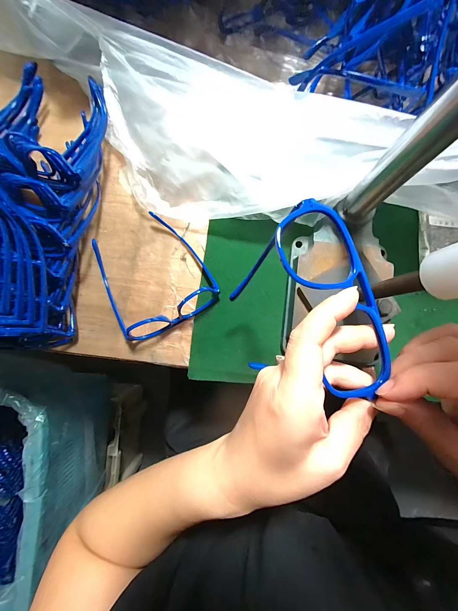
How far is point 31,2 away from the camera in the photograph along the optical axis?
0.260 metres

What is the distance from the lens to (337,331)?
0.491 feet

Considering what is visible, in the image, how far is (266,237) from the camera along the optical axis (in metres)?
0.322

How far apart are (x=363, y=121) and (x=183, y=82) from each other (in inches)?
7.69

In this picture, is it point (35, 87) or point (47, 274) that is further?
point (35, 87)

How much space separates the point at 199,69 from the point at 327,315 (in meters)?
0.304

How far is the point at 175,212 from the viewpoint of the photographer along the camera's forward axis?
0.321 metres

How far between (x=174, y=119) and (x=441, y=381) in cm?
34.2

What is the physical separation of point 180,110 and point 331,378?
31.8 cm

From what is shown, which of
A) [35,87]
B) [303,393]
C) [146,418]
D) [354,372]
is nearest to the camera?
[303,393]

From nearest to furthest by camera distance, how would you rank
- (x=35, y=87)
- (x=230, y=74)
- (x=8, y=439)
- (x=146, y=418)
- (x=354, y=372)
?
(x=354, y=372) < (x=230, y=74) < (x=35, y=87) < (x=8, y=439) < (x=146, y=418)

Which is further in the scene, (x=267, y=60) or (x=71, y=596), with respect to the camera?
(x=267, y=60)

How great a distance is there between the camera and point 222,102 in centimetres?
27.6

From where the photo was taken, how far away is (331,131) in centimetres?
26.2

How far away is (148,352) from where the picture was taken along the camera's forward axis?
316mm

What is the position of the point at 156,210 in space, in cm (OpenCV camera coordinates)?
(-9.1, -12.0, 31.6)

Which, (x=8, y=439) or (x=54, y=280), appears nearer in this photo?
(x=54, y=280)

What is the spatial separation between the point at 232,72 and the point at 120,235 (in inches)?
8.65

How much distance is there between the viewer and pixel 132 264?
325mm

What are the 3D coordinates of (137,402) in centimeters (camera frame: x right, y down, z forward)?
(-33.9, 35.9, 93.1)

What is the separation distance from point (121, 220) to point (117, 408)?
24.48 inches

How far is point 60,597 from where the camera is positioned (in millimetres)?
184

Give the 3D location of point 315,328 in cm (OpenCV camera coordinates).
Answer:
(4.4, 1.2, 12.9)
